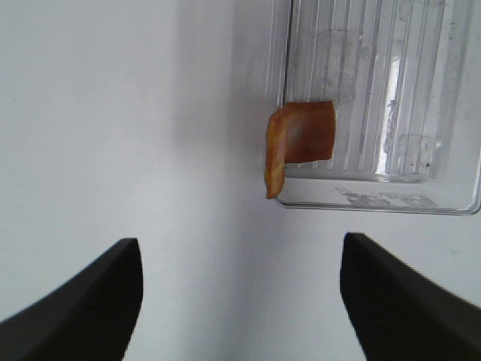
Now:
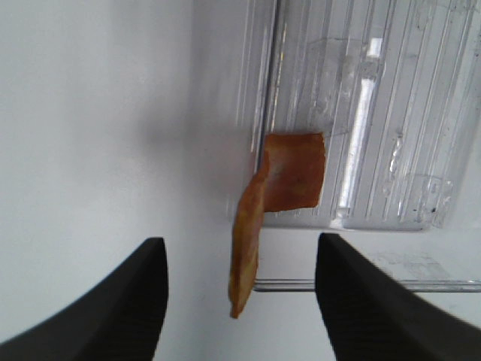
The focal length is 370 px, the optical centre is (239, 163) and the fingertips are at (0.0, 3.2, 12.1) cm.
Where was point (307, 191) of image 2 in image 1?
[322, 147]
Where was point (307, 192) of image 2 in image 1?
[322, 148]
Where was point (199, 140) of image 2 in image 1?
[238, 109]
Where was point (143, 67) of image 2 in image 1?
[199, 56]
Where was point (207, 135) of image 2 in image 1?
[244, 105]
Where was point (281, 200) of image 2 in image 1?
[302, 154]
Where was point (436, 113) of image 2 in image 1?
[422, 85]
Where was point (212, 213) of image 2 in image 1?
[248, 166]
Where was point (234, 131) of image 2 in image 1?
[263, 102]
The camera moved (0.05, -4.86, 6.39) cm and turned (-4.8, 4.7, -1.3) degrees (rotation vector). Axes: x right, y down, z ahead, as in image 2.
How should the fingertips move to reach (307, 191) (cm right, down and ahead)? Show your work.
In image 1: (322, 147)
Lens distortion: small
With the camera's turn undone = (322, 147) rotated by (4.8, -4.7, 1.3) degrees = (292, 118)
Disparity in y = 118 - 191 = -73 px
Pixels from centre = 118 - 163 = -45 px
Depth = (focal length * move down - pixels from centre * move ahead) / disparity = (370 * (-4.86) - (-45) * 6.39) / (-73) = (-1798.2 - (-287.55)) / (-73) = -1510.65 / (-73) = 20.7 cm
Right of the camera = (x - centre x) * depth / focal length = (307 - 239) * 20.7 / 370 = 3.8 cm
Down from the camera = (y - centre y) * depth / focal length = (191 - 163) * 20.7 / 370 = 1.6 cm
Offset = (right, down, depth) - fingertips = (3.8, 1.6, 20.7) - (0.0, 3.2, 12.1) = (3.8, -1.6, 8.6) cm
Between the fingers? no
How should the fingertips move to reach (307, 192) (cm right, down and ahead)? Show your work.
In image 1: (322, 148)
Lens distortion: small
With the camera's turn undone = (322, 148) rotated by (4.8, -4.7, 1.3) degrees = (292, 119)
Disparity in y = 119 - 192 = -73 px
Pixels from centre = 119 - 163 = -44 px
Depth = (focal length * move down - pixels from centre * move ahead) / disparity = (370 * (-4.86) - (-44) * 6.39) / (-73) = (-1798.2 - (-281.16)) / (-73) = -1517.04 / (-73) = 20.8 cm
Right of the camera = (x - centre x) * depth / focal length = (307 - 239) * 20.8 / 370 = 3.8 cm
Down from the camera = (y - centre y) * depth / focal length = (192 - 163) * 20.8 / 370 = 1.6 cm
Offset = (right, down, depth) - fingertips = (3.8, 1.6, 20.8) - (0.0, 3.2, 12.1) = (3.8, -1.6, 8.7) cm
Between the fingers? no
